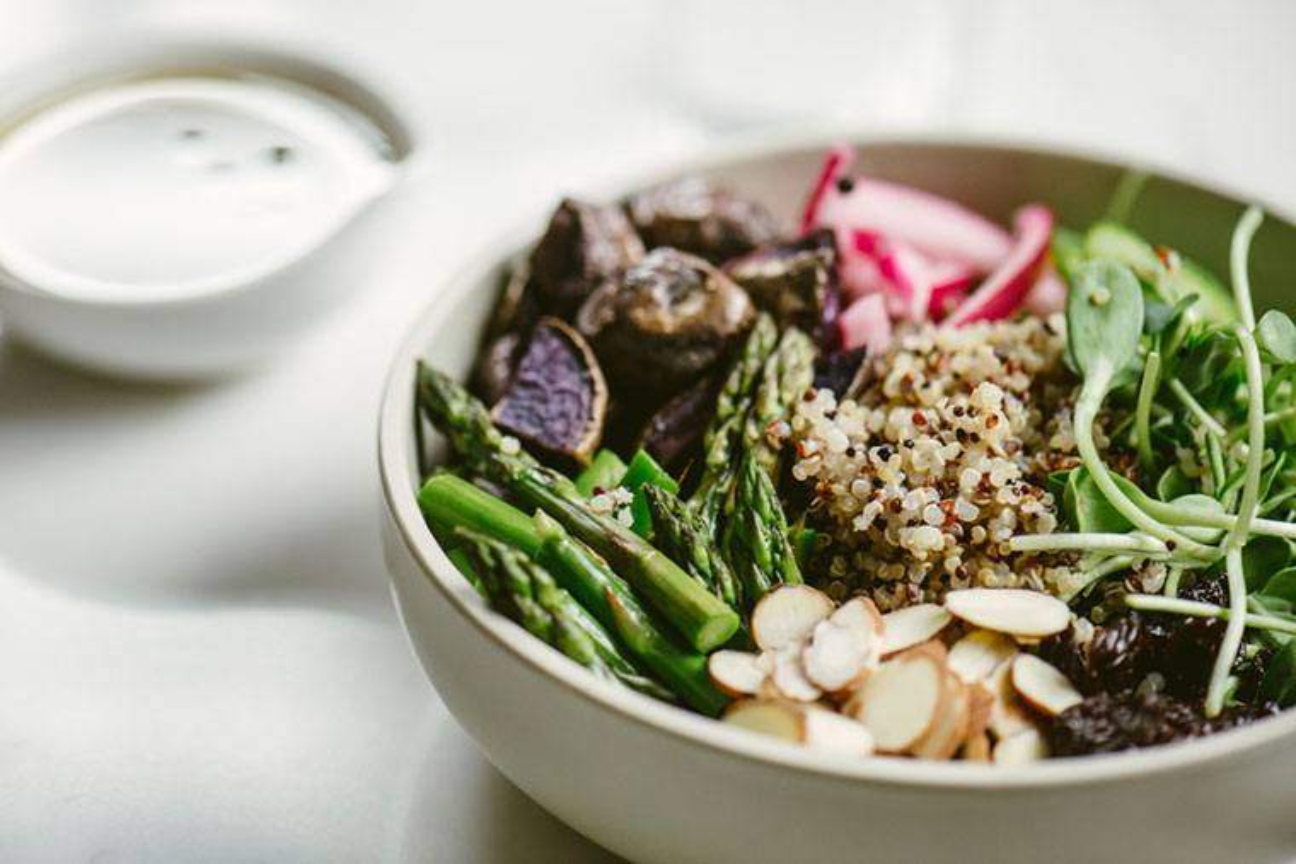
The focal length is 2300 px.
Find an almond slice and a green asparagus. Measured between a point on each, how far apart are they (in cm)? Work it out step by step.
Almond slice: pixel (1010, 610), depth ≈ 34.0 cm
Green asparagus: pixel (575, 512), depth ≈ 36.5 cm
Gap across the image ≈ 6.6 cm
Depth gap = 36.5 - 34.0 = 2.5 cm
Total distance = √(gap across the image² + depth gap²) = √(6.6² + 2.5²) = 7.1 cm
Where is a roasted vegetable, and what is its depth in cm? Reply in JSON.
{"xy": [665, 321], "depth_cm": 39.5}
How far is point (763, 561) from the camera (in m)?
0.358
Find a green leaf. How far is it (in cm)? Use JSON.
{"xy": [1104, 317], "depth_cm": 37.9}
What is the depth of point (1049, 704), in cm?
33.2
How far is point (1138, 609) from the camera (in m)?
0.348
